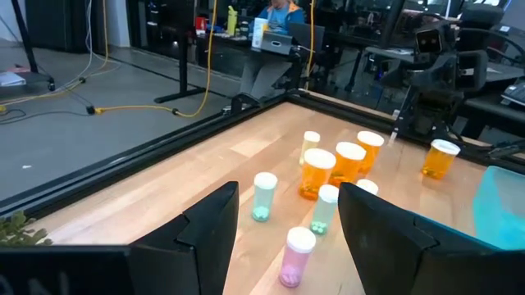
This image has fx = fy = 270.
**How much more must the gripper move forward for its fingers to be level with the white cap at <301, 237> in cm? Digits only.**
10.3

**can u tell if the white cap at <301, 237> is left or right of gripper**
right

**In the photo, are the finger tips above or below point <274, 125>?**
below

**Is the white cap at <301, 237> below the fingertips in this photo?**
yes

